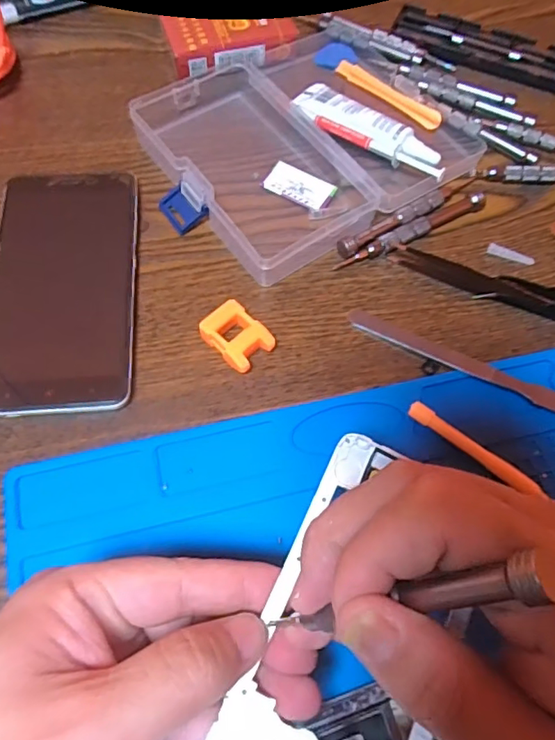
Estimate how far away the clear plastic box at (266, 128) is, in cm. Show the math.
Opposite edges: (247, 272), (477, 139)
Physical size ≈ 16.7 cm
Size in pixels = sqrt((477 - 247)^2 + (272 - 139)^2) = 266 px
Focal length ≈ 540 px
Depth = focal length * physical size / size in pixels = 540 * 16.7 / 266 = 33.9 cm
